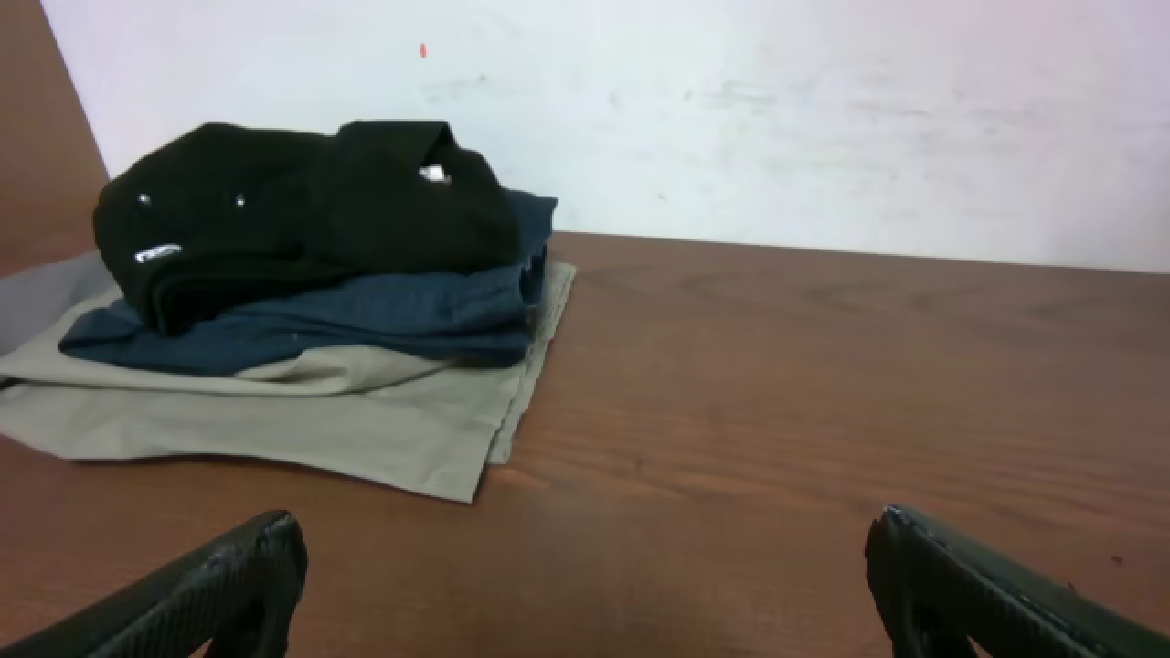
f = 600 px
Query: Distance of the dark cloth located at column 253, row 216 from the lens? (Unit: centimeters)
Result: 34.5 cm
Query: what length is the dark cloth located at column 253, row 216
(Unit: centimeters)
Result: 24.1 cm
